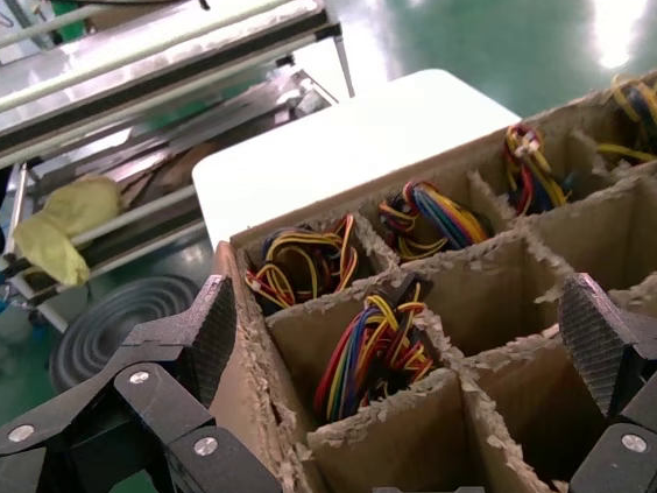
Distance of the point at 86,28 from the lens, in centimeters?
Approx. 178.1 cm.
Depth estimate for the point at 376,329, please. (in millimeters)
Approx. 278 mm.
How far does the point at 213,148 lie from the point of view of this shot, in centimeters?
Approx. 173.1 cm.
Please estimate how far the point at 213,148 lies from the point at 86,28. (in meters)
Approx. 0.596 m.
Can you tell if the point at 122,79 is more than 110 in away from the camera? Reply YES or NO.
NO.
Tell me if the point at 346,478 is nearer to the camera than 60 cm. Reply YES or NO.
YES.
